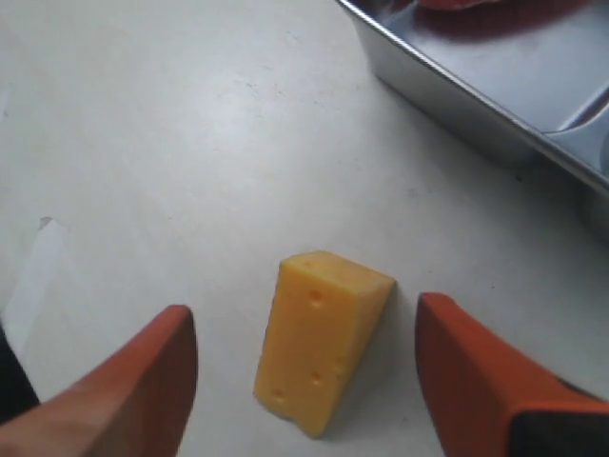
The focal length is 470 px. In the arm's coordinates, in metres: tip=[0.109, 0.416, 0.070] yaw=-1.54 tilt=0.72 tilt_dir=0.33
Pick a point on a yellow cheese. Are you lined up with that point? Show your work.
Yellow cheese: pixel (319, 352)
Where the gripper would land, going straight down: (334, 346)
Offset right in the picture ≈ -0.006 m
Offset up in the picture ≈ -0.002 m
Picture right, in the arm's axes = (cos(yaw), sin(yaw)) = (cos(-1.54), sin(-1.54)) = (0.031, -1.000)
Picture up, in the arm's axes = (-sin(yaw), cos(yaw)) = (1.000, 0.031)
Move = offset right × picture right + offset up × picture up = -0.006 × (0.031, -1.000) + (-0.002) × (1.000, 0.031) = (-0.002, 0.006) m
Target = tip + move = (0.109, 0.416) + (-0.002, 0.006) = (0.107, 0.422) m
Distance to move = √((-0.002)² + 0.006²) = 0.006 m
Lined up (within 0.02 m)? 0.006 < 0.02, so yes
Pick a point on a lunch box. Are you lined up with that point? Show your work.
Lunch box: pixel (457, 90)
Where the gripper would land, going straight down: (334, 346)
Offset right in the picture ≈ 0.045 m
Offset up in the picture ≈ 0.083 m
Picture right, in the arm's axes = (cos(yaw), sin(yaw)) = (cos(-1.54), sin(-1.54)) = (0.031, -1.000)
Picture up, in the arm's axes = (-sin(yaw), cos(yaw)) = (1.000, 0.031)
Move = offset right × picture right + offset up × picture up = 0.045 × (0.031, -1.000) + 0.083 × (1.000, 0.031) = (0.084, -0.042) m
Target = tip + move = (0.109, 0.416) + (0.084, -0.042) = (0.193, 0.374) m
Distance to move = √(0.084² + (-0.042)²) = 0.094 m
Lined up (within 0.02 m)? 0.094 ≥ 0.02, so no
